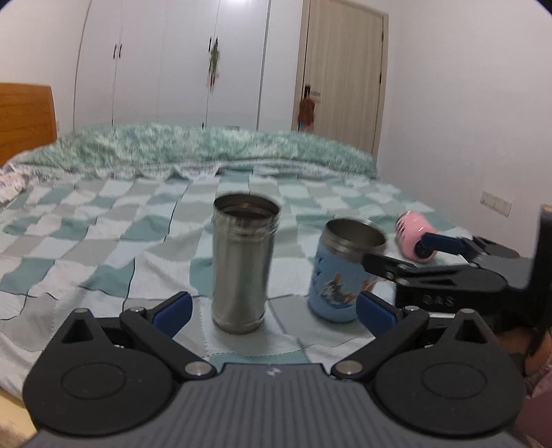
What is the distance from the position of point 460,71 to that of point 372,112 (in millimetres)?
1054

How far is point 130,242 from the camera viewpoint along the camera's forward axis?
0.43m

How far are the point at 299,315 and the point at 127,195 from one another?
0.64 m

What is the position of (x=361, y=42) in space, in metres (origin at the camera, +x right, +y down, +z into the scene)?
(0.819, -1.806, 1.909)

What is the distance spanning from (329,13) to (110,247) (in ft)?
8.46

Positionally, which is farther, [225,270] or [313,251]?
[313,251]

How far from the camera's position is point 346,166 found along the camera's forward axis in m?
1.11

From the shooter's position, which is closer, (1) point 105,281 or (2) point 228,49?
(1) point 105,281

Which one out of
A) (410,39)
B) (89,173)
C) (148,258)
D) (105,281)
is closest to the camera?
(105,281)

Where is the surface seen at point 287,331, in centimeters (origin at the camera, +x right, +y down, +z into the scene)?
(1.3, 11.9, 28.6)

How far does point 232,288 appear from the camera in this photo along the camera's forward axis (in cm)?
24.8

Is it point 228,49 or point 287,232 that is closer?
point 287,232

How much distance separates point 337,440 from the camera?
0.120ft

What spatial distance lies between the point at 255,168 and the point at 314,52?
169.2 centimetres

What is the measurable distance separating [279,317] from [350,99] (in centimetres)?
237.2

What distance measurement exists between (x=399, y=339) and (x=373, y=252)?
19.5 cm

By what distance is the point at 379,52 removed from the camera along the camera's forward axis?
1.97 metres

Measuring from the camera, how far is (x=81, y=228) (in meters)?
0.46

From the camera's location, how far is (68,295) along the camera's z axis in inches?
9.61

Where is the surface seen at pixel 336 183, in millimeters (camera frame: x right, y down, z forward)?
(233, -177, 970)

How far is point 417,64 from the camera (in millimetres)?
1683

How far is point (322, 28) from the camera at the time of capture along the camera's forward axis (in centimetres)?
179.9

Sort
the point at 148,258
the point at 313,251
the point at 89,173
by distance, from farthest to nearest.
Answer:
the point at 89,173, the point at 313,251, the point at 148,258
